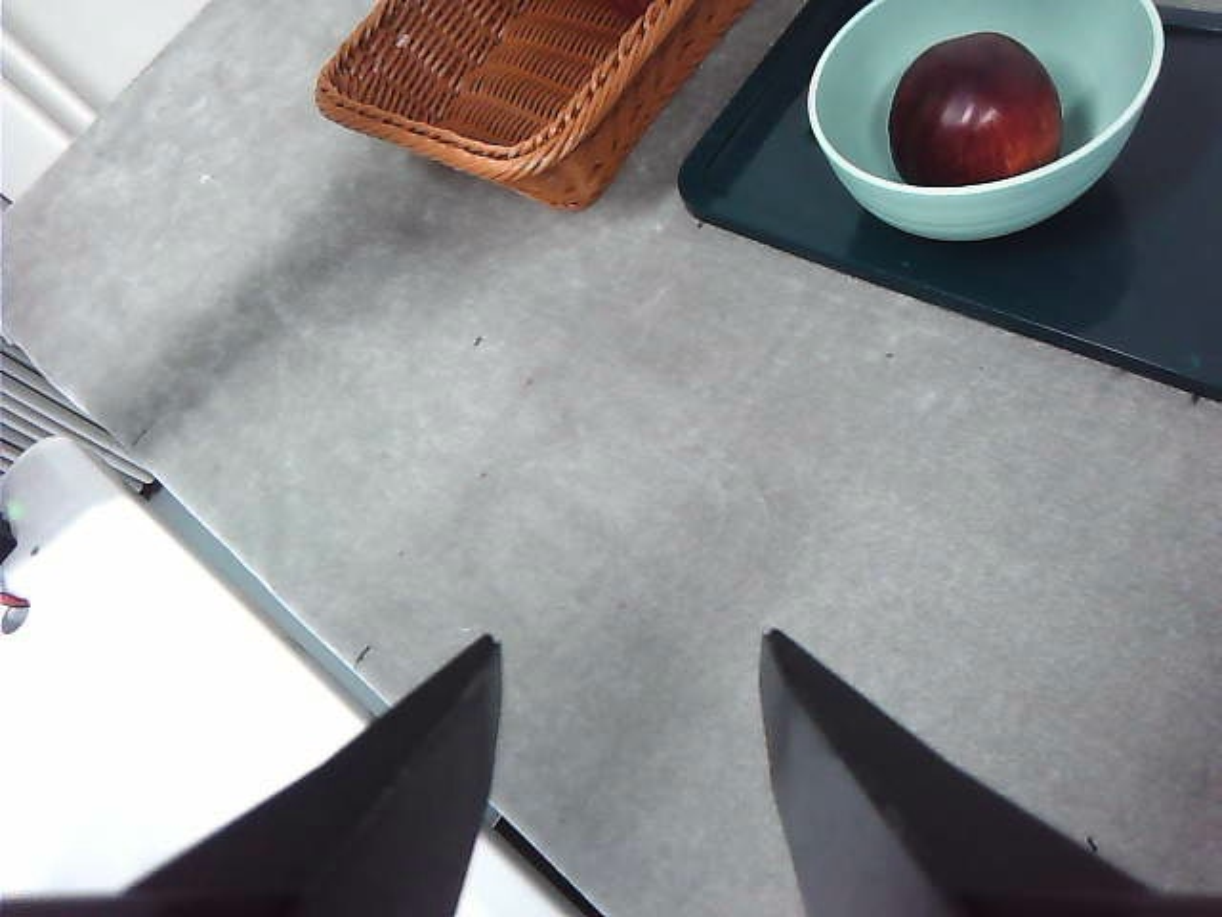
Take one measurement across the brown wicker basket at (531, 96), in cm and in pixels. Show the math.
Actual size ≈ 18.4 cm
Opposite edges: (317, 104), (663, 104)
Size in pixels = 663 - 317 = 346 px
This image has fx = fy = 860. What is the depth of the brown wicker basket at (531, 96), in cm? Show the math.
Depth = focal length * actual size / size in pixels = 860 * 18.4 / 346 = 45.7 cm
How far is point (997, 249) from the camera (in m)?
0.340
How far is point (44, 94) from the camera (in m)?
1.312
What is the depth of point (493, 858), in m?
0.306
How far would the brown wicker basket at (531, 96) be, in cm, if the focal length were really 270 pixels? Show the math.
Depth = focal length * actual size / size in pixels = 270 * 18.4 / 346 = 14.4 cm
